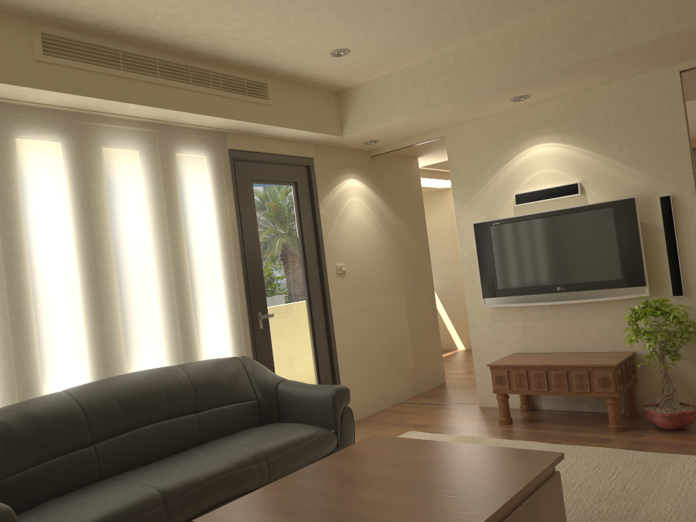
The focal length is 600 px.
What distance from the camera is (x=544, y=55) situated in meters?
4.24

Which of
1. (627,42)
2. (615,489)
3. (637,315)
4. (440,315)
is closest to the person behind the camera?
(615,489)

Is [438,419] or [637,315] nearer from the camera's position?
[637,315]

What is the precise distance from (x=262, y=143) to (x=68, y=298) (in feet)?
6.83

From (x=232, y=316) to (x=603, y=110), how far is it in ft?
10.9

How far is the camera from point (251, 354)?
4.71 metres

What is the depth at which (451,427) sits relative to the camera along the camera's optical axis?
16.4 ft

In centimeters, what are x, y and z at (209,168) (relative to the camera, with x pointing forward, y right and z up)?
(459, -105, 71)

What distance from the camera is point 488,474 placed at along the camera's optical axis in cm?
246

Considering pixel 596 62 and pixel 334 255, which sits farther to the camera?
pixel 334 255

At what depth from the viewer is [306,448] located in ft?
11.8

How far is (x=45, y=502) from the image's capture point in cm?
292

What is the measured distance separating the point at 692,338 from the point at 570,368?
844 mm

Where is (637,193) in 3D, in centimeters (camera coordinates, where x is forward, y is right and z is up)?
(464, 223, 52)

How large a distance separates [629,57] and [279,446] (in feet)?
11.2

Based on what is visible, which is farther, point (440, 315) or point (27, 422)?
point (440, 315)

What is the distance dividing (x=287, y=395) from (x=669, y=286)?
9.71 feet

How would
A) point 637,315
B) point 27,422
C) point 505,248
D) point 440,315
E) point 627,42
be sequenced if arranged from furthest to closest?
point 440,315 → point 505,248 → point 637,315 → point 627,42 → point 27,422

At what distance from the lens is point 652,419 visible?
426 centimetres

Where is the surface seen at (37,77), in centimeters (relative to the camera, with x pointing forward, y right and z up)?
(337, -174, 103)

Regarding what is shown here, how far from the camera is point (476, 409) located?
550 cm

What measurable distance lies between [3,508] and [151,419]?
1191 mm

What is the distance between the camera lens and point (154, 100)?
3947 mm
